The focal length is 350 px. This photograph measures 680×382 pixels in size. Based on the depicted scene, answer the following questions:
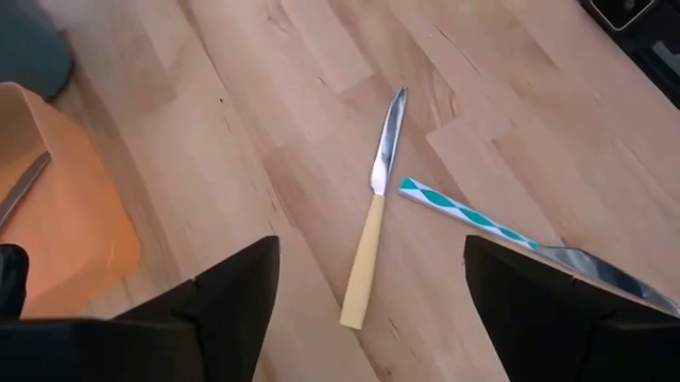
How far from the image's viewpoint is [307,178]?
1.024 ft

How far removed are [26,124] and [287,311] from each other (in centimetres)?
30.5

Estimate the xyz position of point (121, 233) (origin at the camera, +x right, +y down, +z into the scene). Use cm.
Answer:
(-19.2, 3.5, 29.6)

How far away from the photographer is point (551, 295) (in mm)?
67

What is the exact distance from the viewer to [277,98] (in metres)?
0.333

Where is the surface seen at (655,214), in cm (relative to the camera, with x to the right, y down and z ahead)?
(25.3, 1.7, 27.6)

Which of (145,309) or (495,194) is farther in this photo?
(495,194)

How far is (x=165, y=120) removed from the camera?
1.118 feet

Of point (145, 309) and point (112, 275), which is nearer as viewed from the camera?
point (145, 309)

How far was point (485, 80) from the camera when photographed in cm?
31.6

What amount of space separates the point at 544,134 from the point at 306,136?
0.695 ft

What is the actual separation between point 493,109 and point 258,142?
21.8cm

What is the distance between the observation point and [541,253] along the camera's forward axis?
0.907 feet

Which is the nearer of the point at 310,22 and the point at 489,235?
the point at 489,235

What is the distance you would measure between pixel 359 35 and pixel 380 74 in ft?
0.161

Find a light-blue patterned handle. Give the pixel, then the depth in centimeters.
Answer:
(466,212), 28.4 centimeters

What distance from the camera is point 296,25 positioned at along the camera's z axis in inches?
13.75

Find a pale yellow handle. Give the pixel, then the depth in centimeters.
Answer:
[366,244], 29.2 centimeters

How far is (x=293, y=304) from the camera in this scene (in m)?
0.289
